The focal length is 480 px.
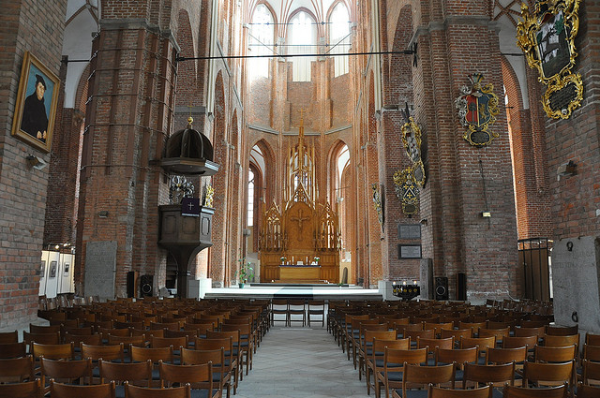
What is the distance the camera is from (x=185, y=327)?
5766mm

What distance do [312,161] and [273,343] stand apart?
2322 cm

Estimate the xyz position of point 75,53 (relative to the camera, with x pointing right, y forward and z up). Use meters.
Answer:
(-10.05, 21.28, 6.50)

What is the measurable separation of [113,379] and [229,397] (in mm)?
1464

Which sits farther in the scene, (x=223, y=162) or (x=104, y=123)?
(x=223, y=162)

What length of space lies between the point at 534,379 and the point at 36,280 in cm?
671

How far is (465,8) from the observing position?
12.1 m

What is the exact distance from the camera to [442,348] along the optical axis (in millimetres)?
4383

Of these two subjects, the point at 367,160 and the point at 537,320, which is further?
the point at 367,160

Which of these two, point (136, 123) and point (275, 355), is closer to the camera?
point (275, 355)

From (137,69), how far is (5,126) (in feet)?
23.4

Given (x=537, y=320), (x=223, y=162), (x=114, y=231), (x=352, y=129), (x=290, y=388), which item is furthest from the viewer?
(x=352, y=129)

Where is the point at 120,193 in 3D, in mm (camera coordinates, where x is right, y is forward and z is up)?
(-4733, 12539, 148)

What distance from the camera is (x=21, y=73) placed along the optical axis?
6.68 meters

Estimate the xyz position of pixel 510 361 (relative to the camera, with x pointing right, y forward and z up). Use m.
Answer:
(1.85, 4.19, -1.44)

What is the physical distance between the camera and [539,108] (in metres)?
19.6

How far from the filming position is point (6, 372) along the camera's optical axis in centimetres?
362

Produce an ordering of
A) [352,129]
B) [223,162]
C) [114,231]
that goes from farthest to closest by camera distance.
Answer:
[352,129] > [223,162] > [114,231]

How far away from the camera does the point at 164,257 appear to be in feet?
45.3

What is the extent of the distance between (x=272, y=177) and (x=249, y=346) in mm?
31178

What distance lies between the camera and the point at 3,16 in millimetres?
6633

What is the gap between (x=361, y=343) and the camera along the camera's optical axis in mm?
6023

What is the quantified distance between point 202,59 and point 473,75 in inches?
434
